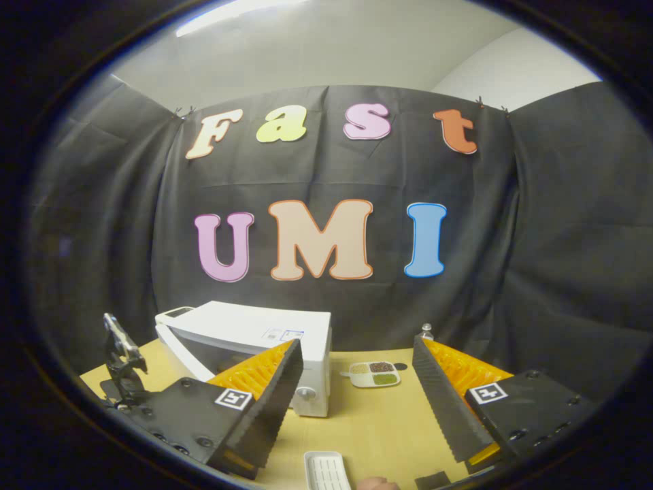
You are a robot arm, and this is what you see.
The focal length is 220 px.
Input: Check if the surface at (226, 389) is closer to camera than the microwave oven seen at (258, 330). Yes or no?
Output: Yes
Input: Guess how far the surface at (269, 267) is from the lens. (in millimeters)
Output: The camera is 823 mm from the surface at (269, 267).
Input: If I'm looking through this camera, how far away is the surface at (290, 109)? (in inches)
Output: Somewhere near 32.8 in.
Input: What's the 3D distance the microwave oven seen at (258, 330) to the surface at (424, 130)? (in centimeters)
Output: Roughly 106.0 cm in a straight line.
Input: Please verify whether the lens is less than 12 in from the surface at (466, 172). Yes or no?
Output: No
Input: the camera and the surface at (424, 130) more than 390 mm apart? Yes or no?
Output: Yes
